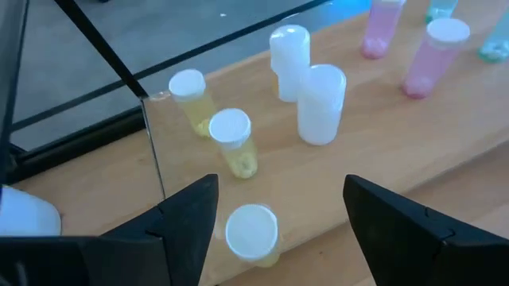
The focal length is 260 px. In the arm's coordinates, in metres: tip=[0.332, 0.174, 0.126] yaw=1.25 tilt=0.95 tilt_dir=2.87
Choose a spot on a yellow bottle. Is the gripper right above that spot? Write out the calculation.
Yellow bottle: at (252, 233)
Going straight down, the gripper lands at: (280, 242)
Gap right in the image ≈ -0.015 m
Gap up in the image ≈ -0.010 m, after correcting for the viewing angle (in raw pixels, the point is above the landing spot)
Image right, in the arm's axes = (cos(yaw), sin(yaw)) = (cos(1.25), sin(1.25)) = (0.315, 0.949)
Image up, in the arm's axes = (-sin(yaw), cos(yaw)) = (-0.949, 0.315)
Move = gap right × image right + gap up × image up = -0.015 × (0.315, 0.949) + (-0.010) × (-0.949, 0.315) = (0.005, -0.017) m
Target = tip + move = (0.332, 0.174) + (0.005, -0.017) = (0.337, 0.157) m
Length of the move = √(0.005² + (-0.017)²) = 0.018 m
Lined up (within 0.02 m)? 0.018 < 0.02, so yes
